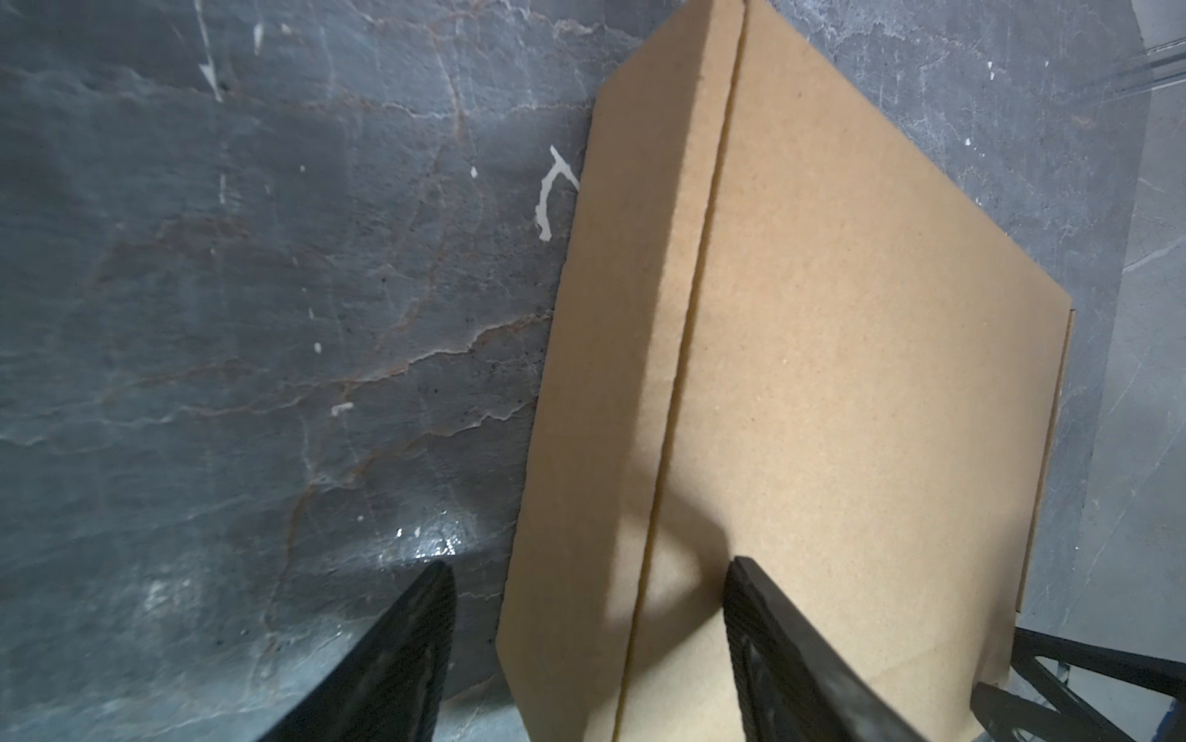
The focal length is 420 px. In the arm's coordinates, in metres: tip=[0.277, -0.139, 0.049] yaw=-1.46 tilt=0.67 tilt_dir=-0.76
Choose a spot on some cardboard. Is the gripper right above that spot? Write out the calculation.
Cardboard: pixel (805, 351)
Where the gripper would land: (592, 589)
Offset right in the image ≈ 0.052 m
Offset up in the image ≈ 0.050 m
Image right, in the arm's axes = (cos(yaw), sin(yaw)) = (cos(-1.46), sin(-1.46)) = (0.111, -0.994)
Image up, in the arm's axes = (-sin(yaw), cos(yaw)) = (0.994, 0.111)
Move = offset right * image right + offset up * image up = 0.052 * (0.111, -0.994) + 0.050 * (0.994, 0.111) = (0.055, -0.046) m
Target = tip + move = (0.277, -0.139) + (0.055, -0.046) = (0.332, -0.185) m
Distance to move = sqrt(0.055^2 + (-0.046)^2) = 0.072 m
Lined up (within 0.02 m)? 0.072 >= 0.02, so no
